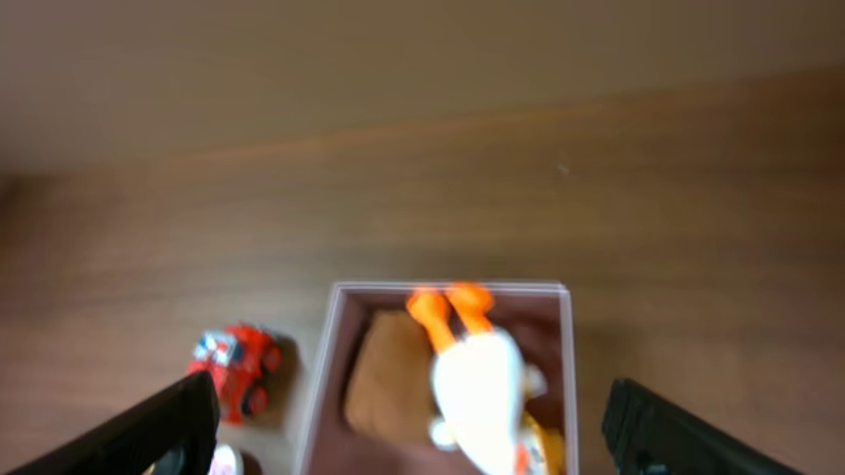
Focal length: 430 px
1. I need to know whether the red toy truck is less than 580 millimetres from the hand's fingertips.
Yes
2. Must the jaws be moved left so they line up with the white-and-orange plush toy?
No
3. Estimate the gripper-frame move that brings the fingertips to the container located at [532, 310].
Right by 93 millimetres, down by 132 millimetres, forward by 225 millimetres
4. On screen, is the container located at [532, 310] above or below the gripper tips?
Above
